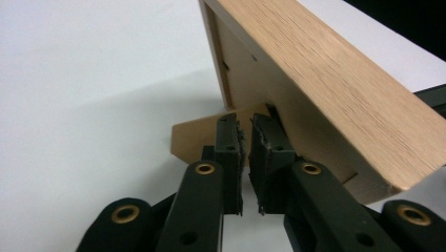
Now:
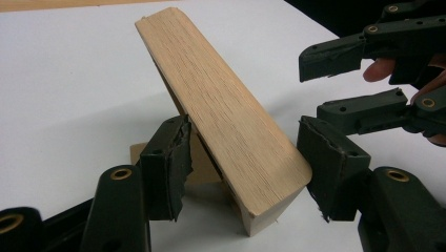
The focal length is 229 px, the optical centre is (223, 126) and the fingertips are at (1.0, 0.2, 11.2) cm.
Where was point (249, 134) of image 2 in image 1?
[368, 90]
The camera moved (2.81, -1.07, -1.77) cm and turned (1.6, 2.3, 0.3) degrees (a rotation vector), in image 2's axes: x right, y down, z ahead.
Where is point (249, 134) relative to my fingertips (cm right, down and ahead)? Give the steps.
Same point in image 1: (368, 90)
Lens distortion: small
With the camera's turn undone = (368, 90) rotated by (-1.6, -2.3, -0.3) degrees = (355, 97)
Parallax in x = 355 − 249 = 106 px
Pixels from centre = 355 − 223 = 132 px
Depth = (focal length × move right − pixels from centre × move ahead) ÷ parallax = (229 × 2.81 − 132 × (-1.77)) ÷ 106 = (643.49 − (-233.64)) ÷ 106 = 877.13 ÷ 106 = 8.3 cm
Right of the camera = (x − centre x) × depth ÷ focal length = (249 − 223) × 8.3 ÷ 229 = 0.9 cm
Down from the camera = (y − centre y) × depth ÷ focal length = (134 − 126) × 8.3 ÷ 229 = 0.3 cm
From the fingertips = (right, down, depth) − fingertips = (0.9, 0.3, 8.3) − (1.0, 0.2, 11.2) = (-0.1, 0.1, -2.9) cm
Between the fingers? maybe
